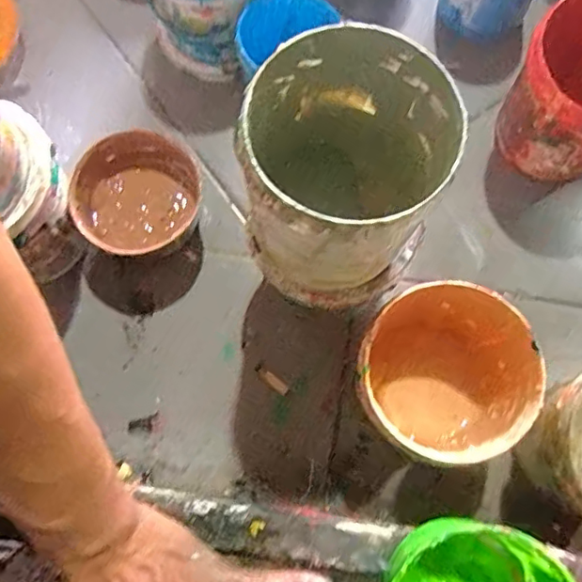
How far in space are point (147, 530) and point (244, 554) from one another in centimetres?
6.6

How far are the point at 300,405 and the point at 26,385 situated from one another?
290 mm

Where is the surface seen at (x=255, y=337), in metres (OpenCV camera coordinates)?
(-0.033, 0.043, 0.518)

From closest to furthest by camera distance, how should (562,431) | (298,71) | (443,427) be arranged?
(298,71) < (562,431) < (443,427)

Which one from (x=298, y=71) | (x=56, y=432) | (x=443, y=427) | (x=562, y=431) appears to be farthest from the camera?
(x=443, y=427)

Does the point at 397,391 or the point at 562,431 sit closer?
the point at 562,431

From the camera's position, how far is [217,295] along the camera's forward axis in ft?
1.73

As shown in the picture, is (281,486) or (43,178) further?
(281,486)

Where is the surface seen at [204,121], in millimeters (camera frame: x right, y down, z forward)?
(-88, -173, 574)

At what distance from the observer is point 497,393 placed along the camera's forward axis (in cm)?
44.9

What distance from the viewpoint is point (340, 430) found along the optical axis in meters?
0.50

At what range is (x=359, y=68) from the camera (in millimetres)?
327

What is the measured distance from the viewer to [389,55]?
313 mm

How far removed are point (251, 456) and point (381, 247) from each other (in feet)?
0.75

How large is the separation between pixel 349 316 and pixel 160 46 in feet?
1.13

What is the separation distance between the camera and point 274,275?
1.317 ft

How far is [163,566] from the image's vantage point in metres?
0.34

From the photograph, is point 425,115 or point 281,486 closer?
point 425,115

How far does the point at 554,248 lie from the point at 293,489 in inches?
13.19

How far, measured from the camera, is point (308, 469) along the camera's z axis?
1.593 feet

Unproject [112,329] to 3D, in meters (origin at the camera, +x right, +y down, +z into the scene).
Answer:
(-0.166, 0.036, 0.517)

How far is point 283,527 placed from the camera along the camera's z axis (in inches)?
14.49

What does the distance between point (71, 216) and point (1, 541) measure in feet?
0.82
